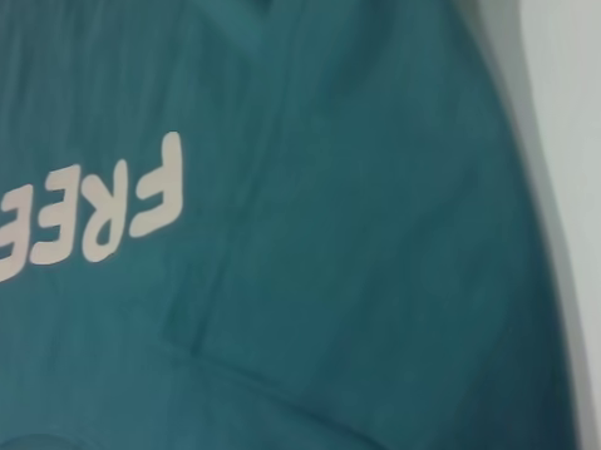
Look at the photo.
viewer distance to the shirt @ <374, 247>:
10.5 inches
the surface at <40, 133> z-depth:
17.1 inches
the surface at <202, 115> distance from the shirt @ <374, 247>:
4.9 inches
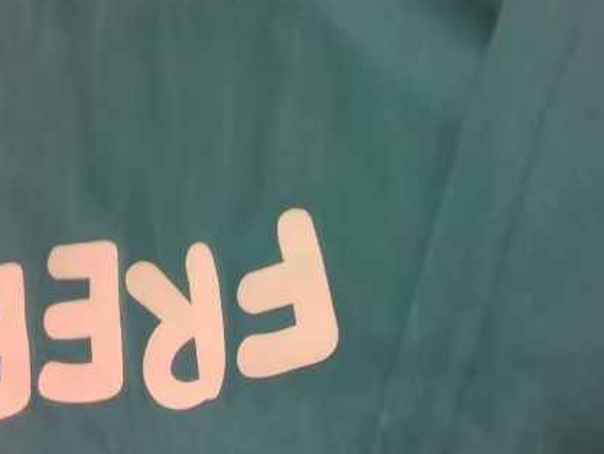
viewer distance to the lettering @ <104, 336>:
11.7 inches
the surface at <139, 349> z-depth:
11.4 inches
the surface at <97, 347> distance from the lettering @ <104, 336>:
0.2 inches
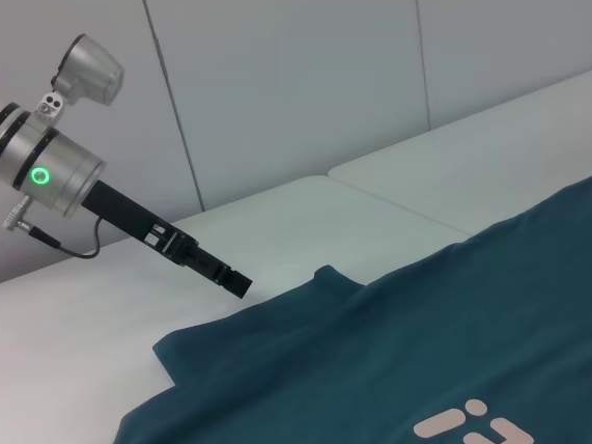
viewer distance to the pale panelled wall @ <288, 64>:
34.4 inches
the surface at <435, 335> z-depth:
19.1 inches
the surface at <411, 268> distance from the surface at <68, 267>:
17.2 inches
